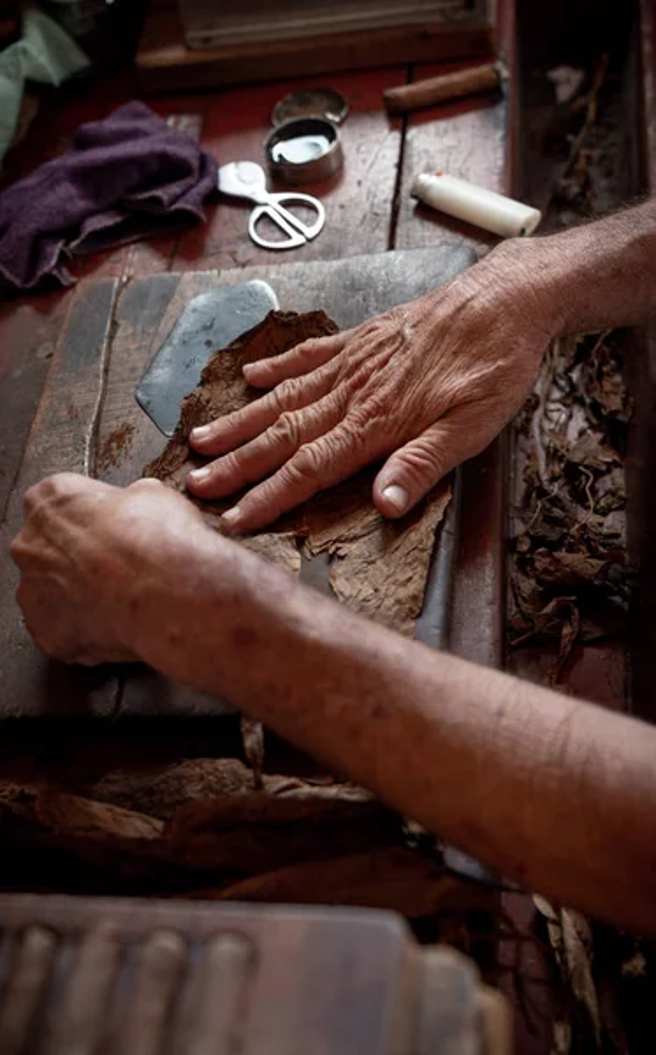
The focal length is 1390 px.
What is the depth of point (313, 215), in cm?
87.0
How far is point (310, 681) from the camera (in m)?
0.606
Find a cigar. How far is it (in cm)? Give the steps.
Position in the image: (444, 88)
Endpoints: (386, 104), (502, 72)
Apparent size = sqrt((502 - 386)**2 + (104 - 72)**2) = 120 px
True size ~ 7.9 cm
Depth = focal length * true size / apparent size = 1390 * 7.9 / 120 = 91.5 cm
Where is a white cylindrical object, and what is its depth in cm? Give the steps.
Position in the image: (475, 204)
Endpoints: (414, 183), (537, 225)
Apparent size = sqrt((537 - 414)**2 + (225 - 183)**2) = 130 px
True size ~ 7.8 cm
Depth = focal length * true size / apparent size = 1390 * 7.8 / 130 = 83.4 cm
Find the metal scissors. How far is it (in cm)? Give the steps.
Position in the image: (269, 206)
Endpoints: (220, 167), (312, 238)
Apparent size = sqrt((312 - 220)**2 + (238 - 167)**2) = 116 px
True size ~ 7.3 cm
Depth = focal length * true size / apparent size = 1390 * 7.3 / 116 = 87.5 cm
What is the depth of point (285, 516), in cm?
70.7
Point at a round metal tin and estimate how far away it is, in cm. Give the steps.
Position in the image: (305, 150)
Endpoints: (266, 155), (340, 145)
Apparent size = sqrt((340 - 266)**2 + (155 - 145)**2) = 75 px
True size ~ 4.8 cm
Depth = focal length * true size / apparent size = 1390 * 4.8 / 75 = 89.0 cm
